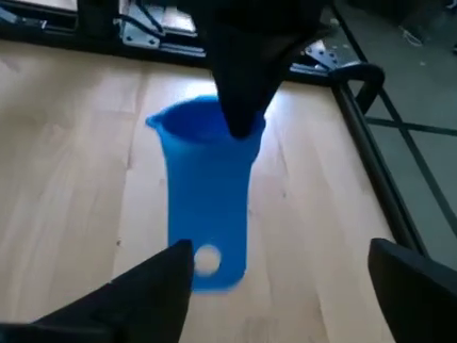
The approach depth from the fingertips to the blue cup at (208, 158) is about 0.060 m.
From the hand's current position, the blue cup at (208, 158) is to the left.
